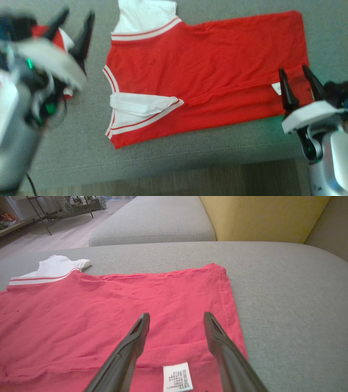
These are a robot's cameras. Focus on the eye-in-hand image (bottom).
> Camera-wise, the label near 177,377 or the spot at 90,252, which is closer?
The label near 177,377
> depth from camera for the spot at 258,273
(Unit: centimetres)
Around 24.9 cm
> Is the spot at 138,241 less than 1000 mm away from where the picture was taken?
Yes
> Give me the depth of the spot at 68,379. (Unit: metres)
Around 0.137 m
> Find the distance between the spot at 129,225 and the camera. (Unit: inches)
Around 21.9 in
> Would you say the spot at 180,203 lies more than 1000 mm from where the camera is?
No
